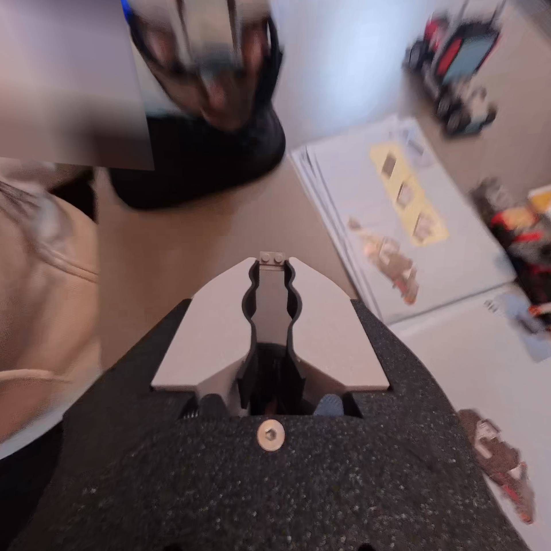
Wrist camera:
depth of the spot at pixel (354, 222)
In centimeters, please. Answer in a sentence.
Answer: In this image, the depth of the spot at pixel (354, 222) is roughly 22.1 centimeters.
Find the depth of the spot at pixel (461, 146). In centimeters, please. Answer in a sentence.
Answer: From the viewpoint of this photo, the spot at pixel (461, 146) is 24.3 centimeters away.
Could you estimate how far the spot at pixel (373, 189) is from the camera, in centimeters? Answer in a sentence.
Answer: From where the picture was taken, the spot at pixel (373, 189) is about 23.1 centimeters away.
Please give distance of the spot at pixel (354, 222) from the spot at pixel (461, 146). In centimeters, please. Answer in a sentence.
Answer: Between the spot at pixel (354, 222) and the spot at pixel (461, 146), the distance is 14.9 centimeters.
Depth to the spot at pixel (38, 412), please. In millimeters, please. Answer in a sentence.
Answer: The range from the camera to the spot at pixel (38, 412) is 194 millimeters.
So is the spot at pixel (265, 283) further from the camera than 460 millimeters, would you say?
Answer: No
